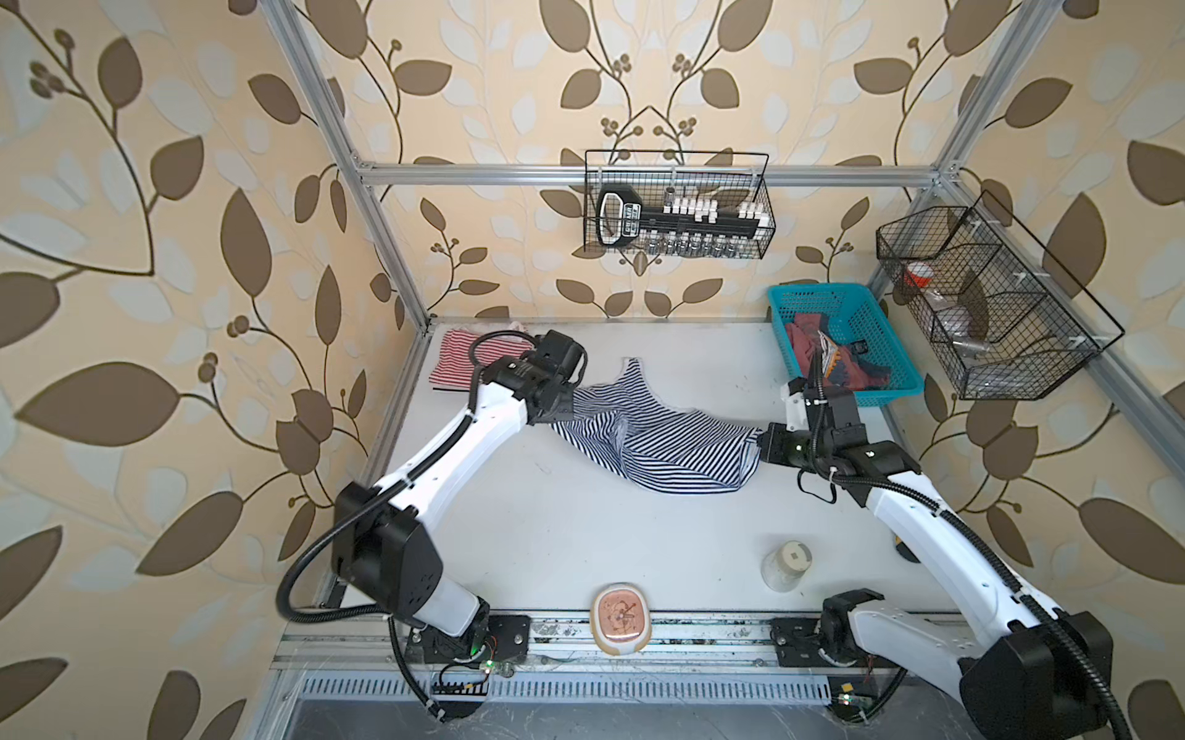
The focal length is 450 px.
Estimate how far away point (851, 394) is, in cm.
61.7
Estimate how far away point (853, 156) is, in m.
0.919
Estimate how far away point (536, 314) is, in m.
1.253
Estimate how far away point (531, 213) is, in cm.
101.8
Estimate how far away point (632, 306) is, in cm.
123.3
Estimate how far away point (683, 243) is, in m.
0.893
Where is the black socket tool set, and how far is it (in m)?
(682, 226), 0.848 m
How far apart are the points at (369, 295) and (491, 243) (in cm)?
30.1
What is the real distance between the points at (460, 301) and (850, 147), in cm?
96.9
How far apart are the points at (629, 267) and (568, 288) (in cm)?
17.3
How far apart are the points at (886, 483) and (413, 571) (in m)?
0.527
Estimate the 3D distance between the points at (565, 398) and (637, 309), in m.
0.551
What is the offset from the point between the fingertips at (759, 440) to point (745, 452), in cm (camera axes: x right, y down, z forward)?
-2.1, 2.5, 1.1
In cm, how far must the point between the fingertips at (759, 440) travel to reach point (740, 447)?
3.8
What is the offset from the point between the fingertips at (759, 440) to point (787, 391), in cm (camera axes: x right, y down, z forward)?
2.7, -9.3, -6.5
